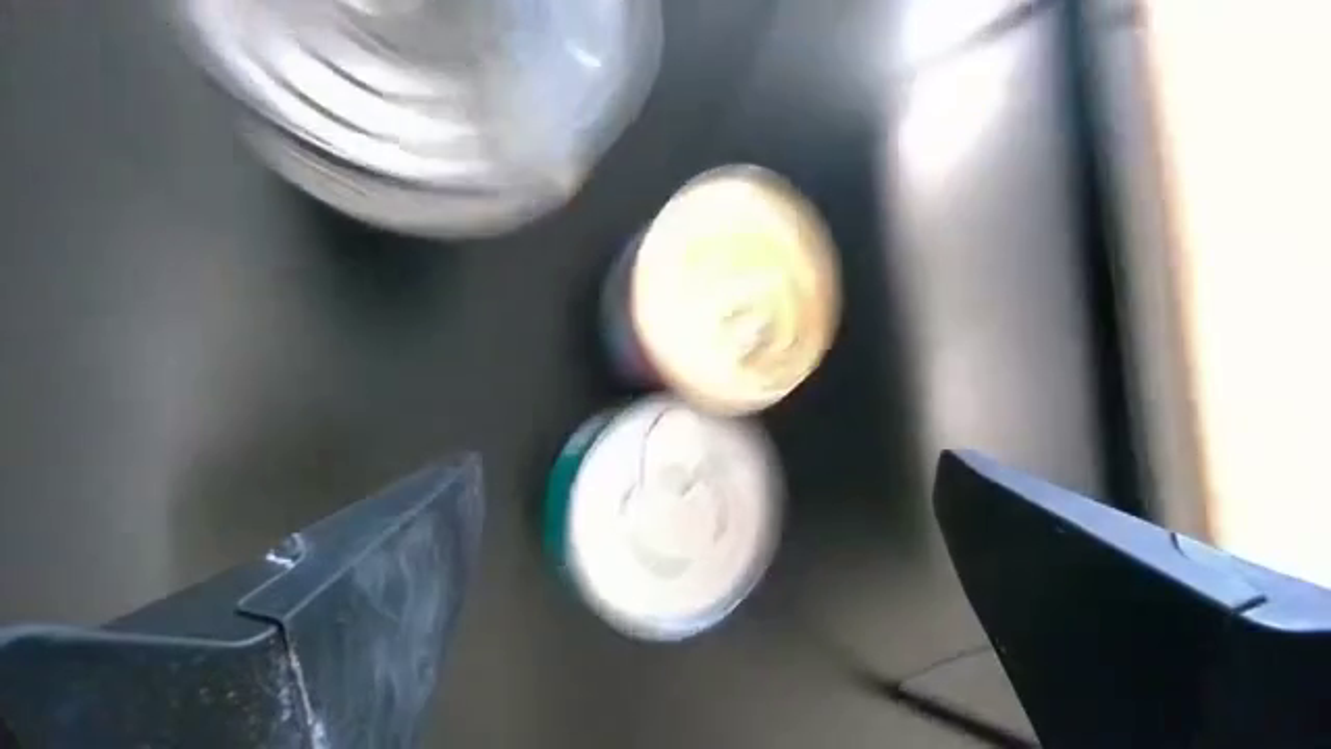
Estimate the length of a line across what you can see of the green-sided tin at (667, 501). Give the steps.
True span ≈ 8.4 cm
Edges: (627, 632), (696, 410)
Span in the image = √((696 − 627)² + (632 − 410)²) = 232 px
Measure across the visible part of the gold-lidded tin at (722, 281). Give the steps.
True span ≈ 8.7 cm
Edges: (653, 220), (817, 365)
Span in the image = √((817 − 653)² + (365 − 220)²) = 219 px
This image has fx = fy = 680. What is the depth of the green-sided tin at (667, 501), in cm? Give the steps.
Depth = focal length × true span ÷ span in the image = 680 × 8.4 ÷ 232 = 24.6 cm
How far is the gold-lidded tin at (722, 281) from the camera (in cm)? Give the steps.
Depth = focal length × true span ÷ span in the image = 680 × 8.7 ÷ 219 = 27.0 cm
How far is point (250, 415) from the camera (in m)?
0.221
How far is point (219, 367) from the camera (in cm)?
21.8
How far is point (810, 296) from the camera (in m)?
0.271
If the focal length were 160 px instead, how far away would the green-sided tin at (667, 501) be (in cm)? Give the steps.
Depth = focal length × true span ÷ span in the image = 160 × 8.4 ÷ 232 = 5.8 cm
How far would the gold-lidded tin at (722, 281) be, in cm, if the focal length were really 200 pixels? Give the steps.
Depth = focal length × true span ÷ span in the image = 200 × 8.7 ÷ 219 = 7.9 cm
